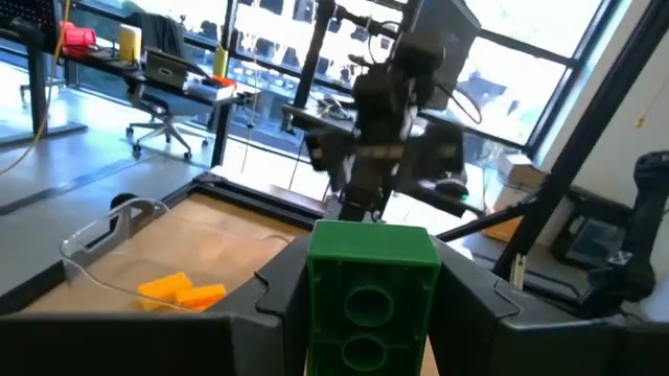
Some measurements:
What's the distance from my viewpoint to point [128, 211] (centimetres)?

about 57.8cm

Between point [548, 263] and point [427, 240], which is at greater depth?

point [548, 263]

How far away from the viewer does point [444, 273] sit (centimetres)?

about 7.9cm

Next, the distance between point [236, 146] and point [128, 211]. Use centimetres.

about 274.8cm

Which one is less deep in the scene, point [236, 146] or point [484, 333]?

point [484, 333]

